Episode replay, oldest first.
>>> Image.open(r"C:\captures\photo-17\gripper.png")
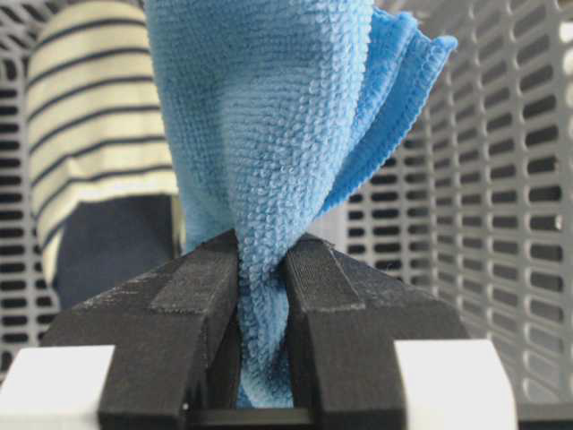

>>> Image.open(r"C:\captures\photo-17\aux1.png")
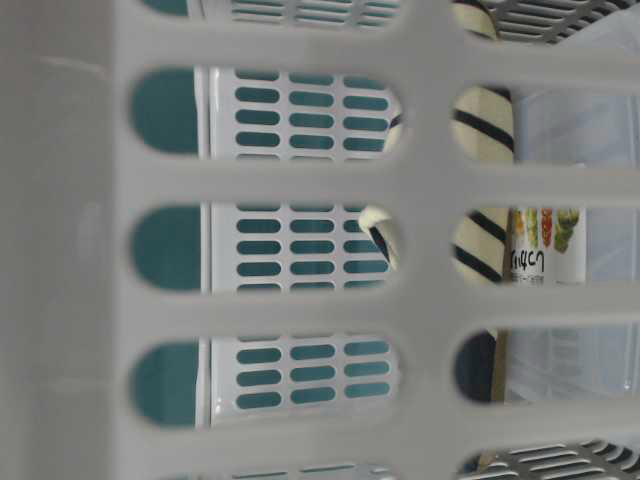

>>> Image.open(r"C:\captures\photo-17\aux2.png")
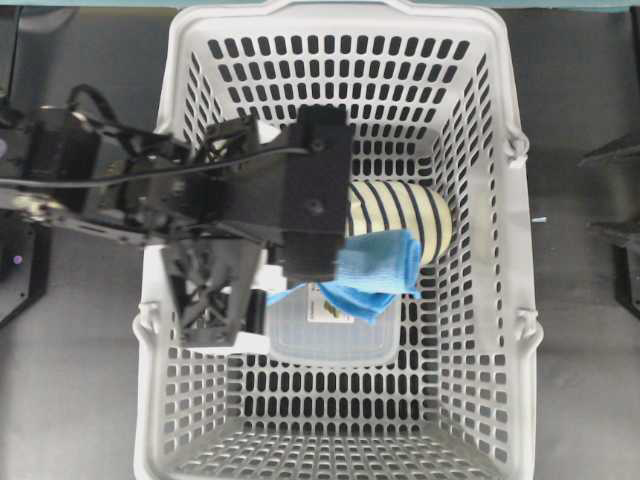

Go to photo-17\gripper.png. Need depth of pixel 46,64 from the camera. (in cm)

32.7

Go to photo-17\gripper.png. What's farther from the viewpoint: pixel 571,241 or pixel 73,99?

pixel 73,99

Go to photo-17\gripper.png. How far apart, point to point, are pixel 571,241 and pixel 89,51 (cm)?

26.9

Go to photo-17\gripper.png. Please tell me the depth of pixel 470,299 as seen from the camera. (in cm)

36.0

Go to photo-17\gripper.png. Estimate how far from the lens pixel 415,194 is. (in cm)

43.1

